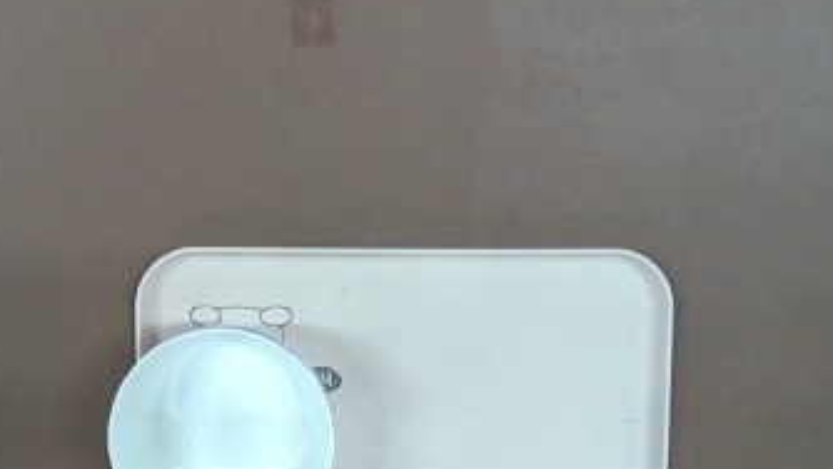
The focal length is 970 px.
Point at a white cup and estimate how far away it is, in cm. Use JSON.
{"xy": [220, 430], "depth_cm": 54.7}
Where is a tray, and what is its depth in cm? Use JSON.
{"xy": [497, 380], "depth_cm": 56.0}
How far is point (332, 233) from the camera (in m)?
0.556
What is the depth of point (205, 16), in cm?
54.7
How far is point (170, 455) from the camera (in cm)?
54.6
